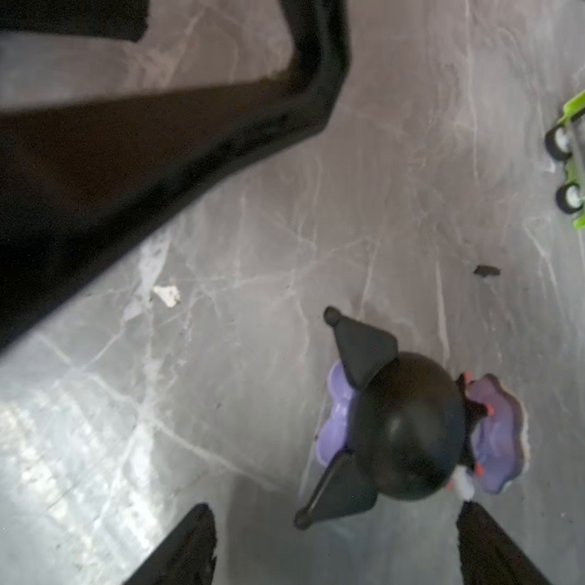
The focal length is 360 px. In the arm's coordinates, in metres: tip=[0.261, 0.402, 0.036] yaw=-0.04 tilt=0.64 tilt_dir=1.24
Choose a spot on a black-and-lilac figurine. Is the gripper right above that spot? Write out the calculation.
Black-and-lilac figurine: pixel (402, 426)
Going straight down, the gripper lands at: (327, 512)
Offset right in the picture ~ 0.017 m
Offset up in the picture ~ 0.023 m
Picture right, in the arm's axes = (cos(yaw), sin(yaw)) = (cos(-0.04), sin(-0.04)) = (0.999, -0.040)
Picture up, in the arm's axes = (-sin(yaw), cos(yaw)) = (0.040, 0.999)
Move = offset right * picture right + offset up * picture up = 0.017 * (0.999, -0.040) + 0.023 * (0.040, 0.999) = (0.018, 0.022) m
New position = tip + move = (0.261, 0.402) + (0.018, 0.022) = (0.279, 0.424) m
Distance to move = sqrt(0.018**2 + 0.022**2) = 0.028 m
Lined up (within 0.02 m)? 0.028 >= 0.02, so no
